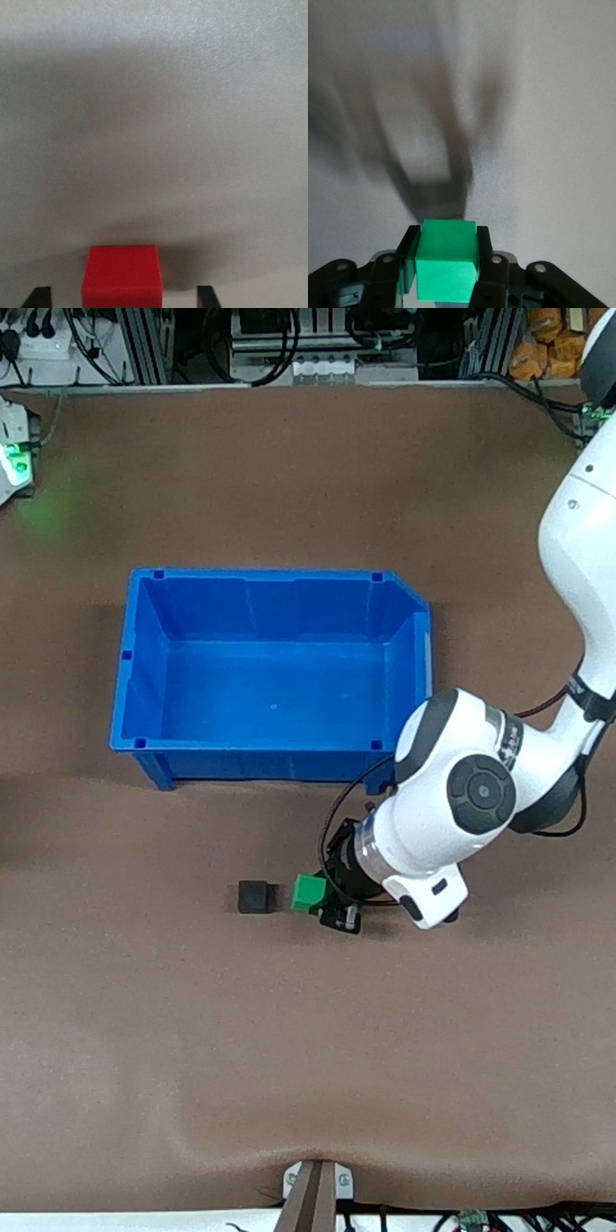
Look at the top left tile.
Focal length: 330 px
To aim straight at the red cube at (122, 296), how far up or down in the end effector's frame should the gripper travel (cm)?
up 1.2
